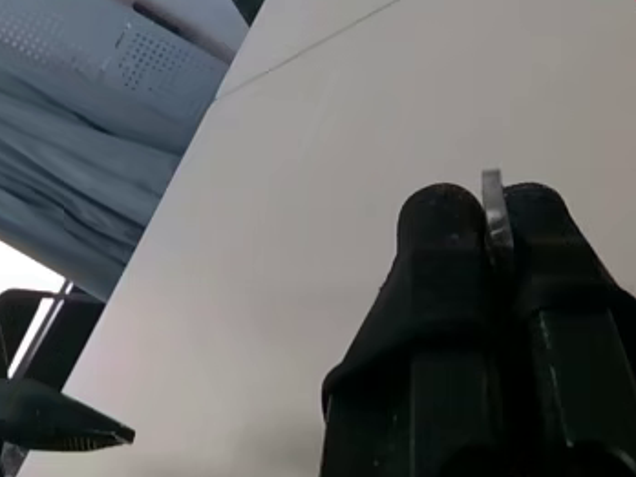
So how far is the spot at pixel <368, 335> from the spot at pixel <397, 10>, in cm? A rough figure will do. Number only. 35
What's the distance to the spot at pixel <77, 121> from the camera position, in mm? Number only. 1368
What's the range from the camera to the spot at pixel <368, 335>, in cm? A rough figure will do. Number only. 7
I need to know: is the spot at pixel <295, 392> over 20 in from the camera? nope
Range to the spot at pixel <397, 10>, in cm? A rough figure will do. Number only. 39
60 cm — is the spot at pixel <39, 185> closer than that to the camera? nope
